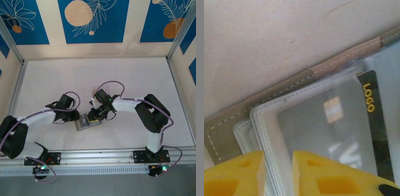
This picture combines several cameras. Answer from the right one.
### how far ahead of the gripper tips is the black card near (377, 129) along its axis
35 millimeters.

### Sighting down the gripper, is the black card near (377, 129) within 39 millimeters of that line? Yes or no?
No.

